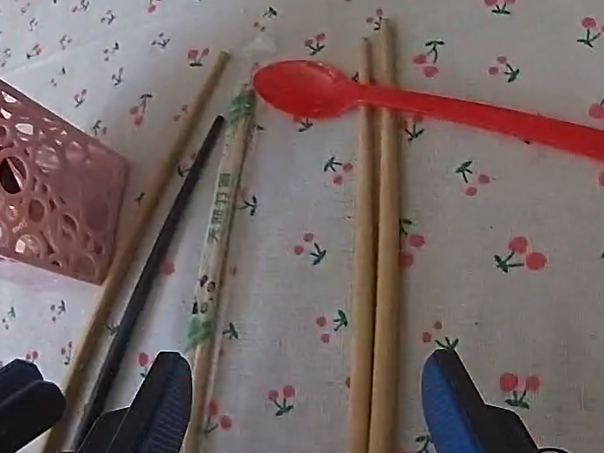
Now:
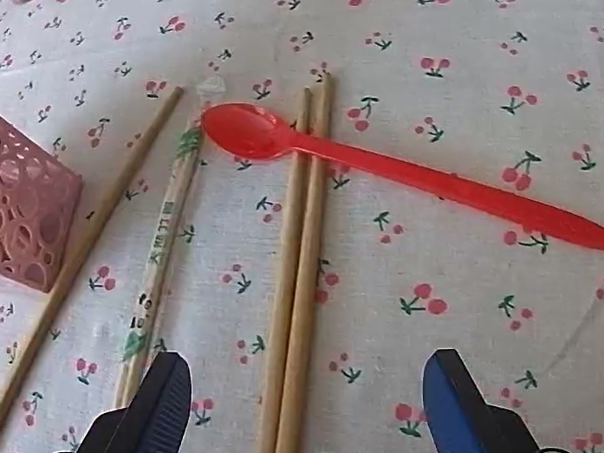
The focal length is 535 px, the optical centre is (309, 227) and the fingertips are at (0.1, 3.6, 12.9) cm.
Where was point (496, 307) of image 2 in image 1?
[599, 256]
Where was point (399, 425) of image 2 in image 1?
[504, 397]
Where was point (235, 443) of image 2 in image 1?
[322, 432]
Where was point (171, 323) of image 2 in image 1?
[240, 305]
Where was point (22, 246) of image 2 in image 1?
[68, 237]
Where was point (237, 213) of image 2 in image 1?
[304, 177]
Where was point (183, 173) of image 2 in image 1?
[238, 141]
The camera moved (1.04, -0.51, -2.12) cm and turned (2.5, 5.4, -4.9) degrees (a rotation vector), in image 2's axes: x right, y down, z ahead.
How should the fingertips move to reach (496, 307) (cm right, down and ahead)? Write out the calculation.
In image 1: (599, 256)
Lens distortion: too large to triangulate
Depth ≈ 18.8 cm
Right of the camera ≈ 6.9 cm
Down from the camera ≈ 3.0 cm
From the fingertips = (right, down, depth) - fingertips = (6.9, 3.0, 18.8) - (0.1, 3.6, 12.9) = (6.8, -0.6, 5.9) cm
If I closed now, would that point be between the fingertips? no
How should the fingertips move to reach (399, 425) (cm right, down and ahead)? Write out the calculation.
In image 1: (504, 397)
Lens distortion: too large to triangulate
Depth ≈ 18.3 cm
Right of the camera ≈ 3.2 cm
Down from the camera ≈ 7.2 cm
From the fingertips = (right, down, depth) - fingertips = (3.2, 7.2, 18.3) - (0.1, 3.6, 12.9) = (3.1, 3.6, 5.4) cm
If I closed now, would that point be between the fingertips? no
